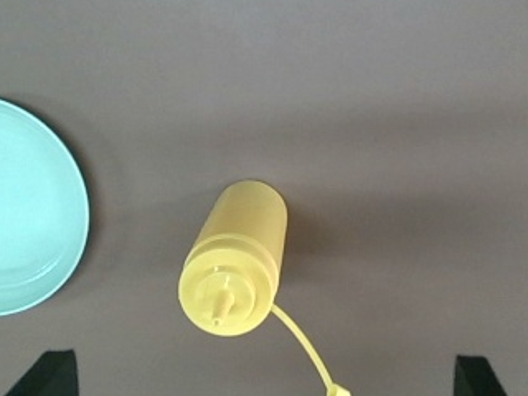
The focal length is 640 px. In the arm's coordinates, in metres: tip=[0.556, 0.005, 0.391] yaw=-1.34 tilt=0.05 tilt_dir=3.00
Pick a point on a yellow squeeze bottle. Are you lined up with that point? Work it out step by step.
Yellow squeeze bottle: pixel (231, 263)
Spot straight below the gripper: (305, 132)
Offset right in the picture ≈ -0.043 m
Offset up in the picture ≈ -0.058 m
Picture right, in the arm's axes = (cos(yaw), sin(yaw)) = (cos(-1.34), sin(-1.34)) = (0.229, -0.973)
Picture up, in the arm's axes = (-sin(yaw), cos(yaw)) = (0.973, 0.229)
Move = offset right × picture right + offset up × picture up = -0.043 × (0.229, -0.973) + (-0.058) × (0.973, 0.229) = (-0.066, 0.029) m
Goal = tip + move = (0.556, 0.005) + (-0.066, 0.029) = (0.490, 0.034) m
Distance to move = √((-0.066)² + 0.029²) = 0.072 m
Lined up (within 0.02 m)? 0.072 ≥ 0.02, so no
